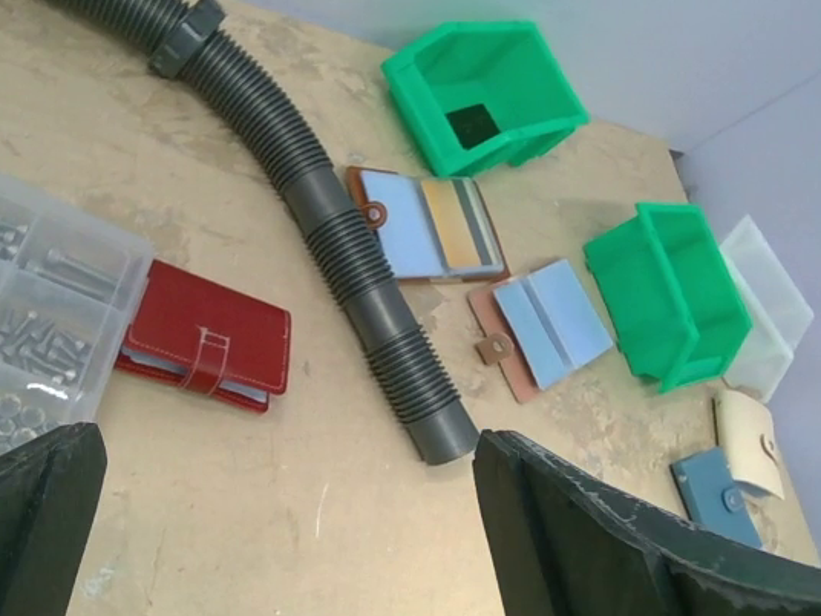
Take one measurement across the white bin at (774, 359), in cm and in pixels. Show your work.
Physical span ≈ 18.3 cm
Edge pixels: (766, 240), (771, 395)
Apparent span = √((771 − 766)² + (395 − 240)²) = 155 px
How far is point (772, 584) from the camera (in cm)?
6.4
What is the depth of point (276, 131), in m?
0.483
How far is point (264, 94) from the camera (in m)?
0.481
